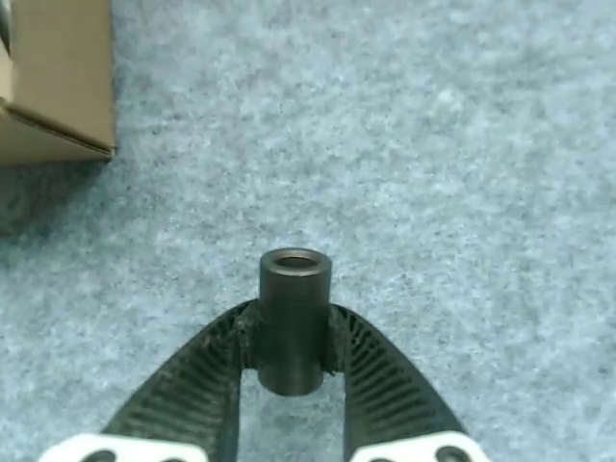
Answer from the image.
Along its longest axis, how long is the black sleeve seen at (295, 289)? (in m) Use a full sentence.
Taking its longest dimension, the black sleeve seen at (295, 289) measures about 0.039 m.
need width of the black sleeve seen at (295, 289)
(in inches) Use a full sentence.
The black sleeve seen at (295, 289) is approximately 0.7 in in width.
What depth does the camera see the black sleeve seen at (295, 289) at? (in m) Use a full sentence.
In this image, the depth of the black sleeve seen at (295, 289) is roughly 0.107 m.
